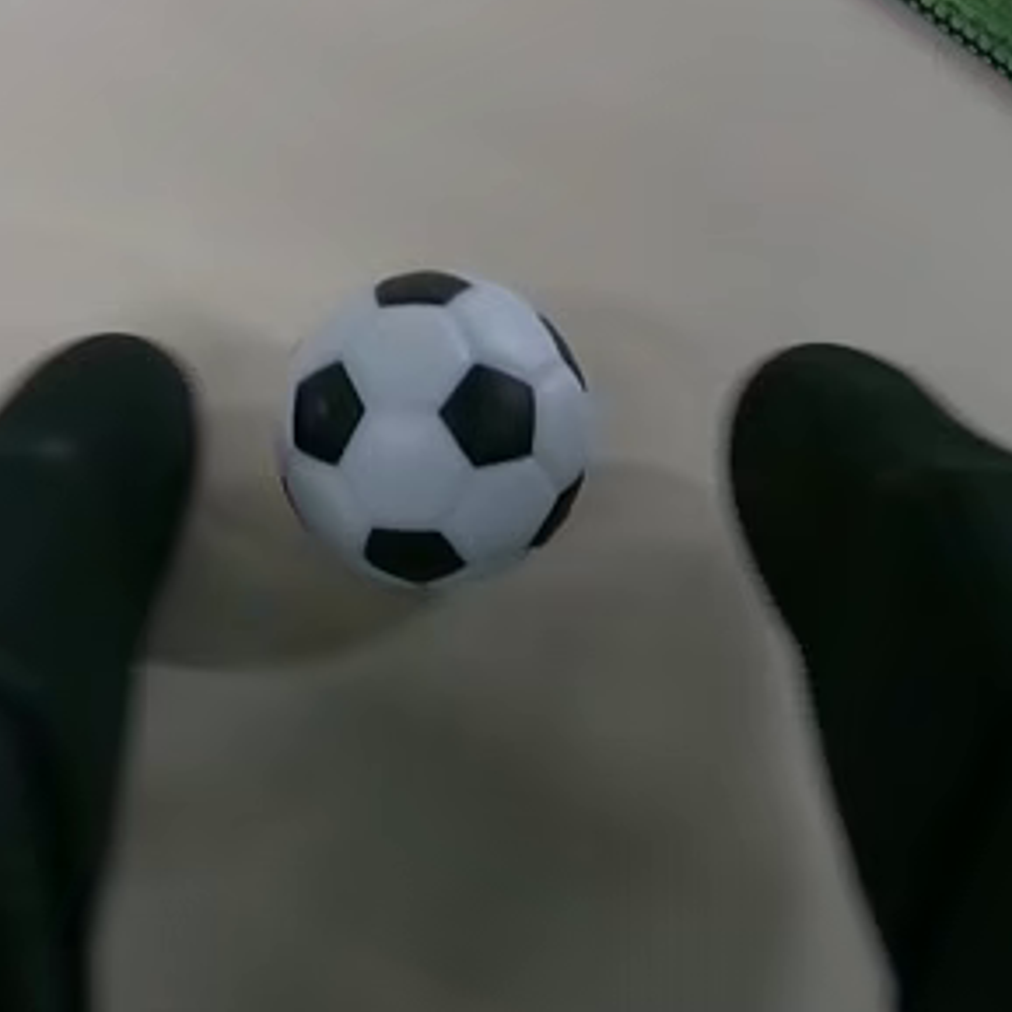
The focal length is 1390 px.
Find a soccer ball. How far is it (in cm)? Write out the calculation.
Location: (435, 397)
Edges: (285, 428), (590, 428)
Apparent span = 590 − 285 = 305 px
Actual span ≈ 2.2 cm
Distance = focal length × actual span / apparent span = 1390 × 2.2 / 305 = 10.0 cm
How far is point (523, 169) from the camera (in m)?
0.127
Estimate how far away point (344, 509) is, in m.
0.095
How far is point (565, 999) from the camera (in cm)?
8.2
